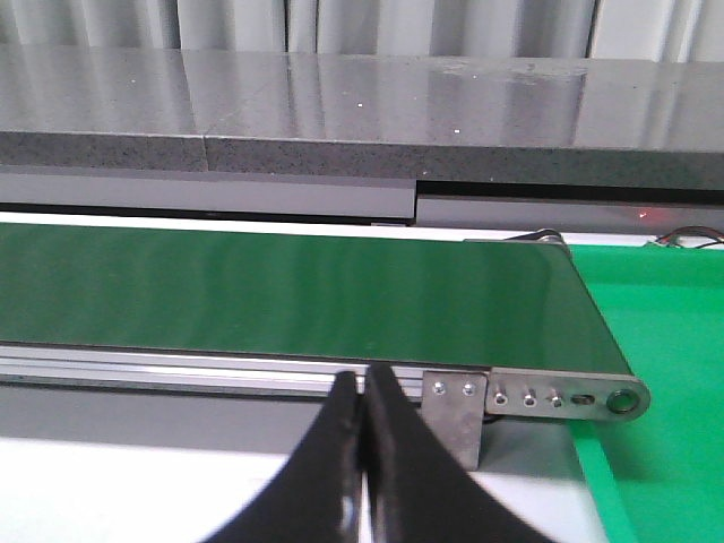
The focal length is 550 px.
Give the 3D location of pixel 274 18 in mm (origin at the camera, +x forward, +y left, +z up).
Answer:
(1043, 172, 451)

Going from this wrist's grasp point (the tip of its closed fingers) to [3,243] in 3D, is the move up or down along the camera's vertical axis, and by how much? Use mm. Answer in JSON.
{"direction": "up", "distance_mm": 44}

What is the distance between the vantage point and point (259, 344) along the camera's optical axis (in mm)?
308

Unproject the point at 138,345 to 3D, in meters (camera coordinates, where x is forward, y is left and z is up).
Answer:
(0.309, 0.126, -0.048)

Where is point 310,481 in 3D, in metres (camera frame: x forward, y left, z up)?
(0.074, 0.007, -0.030)

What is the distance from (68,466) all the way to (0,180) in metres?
0.445

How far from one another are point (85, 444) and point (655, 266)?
0.452 meters

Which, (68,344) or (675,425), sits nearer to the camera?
(68,344)

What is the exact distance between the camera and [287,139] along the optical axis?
56.4cm

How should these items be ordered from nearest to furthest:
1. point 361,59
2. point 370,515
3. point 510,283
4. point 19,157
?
point 370,515 → point 510,283 → point 19,157 → point 361,59

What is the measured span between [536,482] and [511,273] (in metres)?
0.132

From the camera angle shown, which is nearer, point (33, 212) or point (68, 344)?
point (68, 344)

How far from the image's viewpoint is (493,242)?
0.415m

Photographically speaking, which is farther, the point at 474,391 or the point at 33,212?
the point at 33,212

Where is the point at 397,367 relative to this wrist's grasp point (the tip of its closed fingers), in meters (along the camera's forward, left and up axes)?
(0.174, -0.016, -0.025)

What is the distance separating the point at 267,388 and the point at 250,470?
51mm

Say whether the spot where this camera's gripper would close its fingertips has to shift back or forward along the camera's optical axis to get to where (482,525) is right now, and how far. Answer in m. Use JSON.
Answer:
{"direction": "back", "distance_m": 0.054}

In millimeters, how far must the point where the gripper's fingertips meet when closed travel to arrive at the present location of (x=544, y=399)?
194

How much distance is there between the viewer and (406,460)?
7.9 centimetres

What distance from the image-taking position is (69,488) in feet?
1.002

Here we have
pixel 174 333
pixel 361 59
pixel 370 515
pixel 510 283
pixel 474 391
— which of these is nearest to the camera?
pixel 370 515

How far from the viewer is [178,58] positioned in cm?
101.5

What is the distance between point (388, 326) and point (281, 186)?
318mm

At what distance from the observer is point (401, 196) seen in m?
0.590

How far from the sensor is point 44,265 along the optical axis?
1.261 ft

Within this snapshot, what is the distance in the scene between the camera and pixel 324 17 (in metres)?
1.032

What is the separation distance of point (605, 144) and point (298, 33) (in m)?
0.688
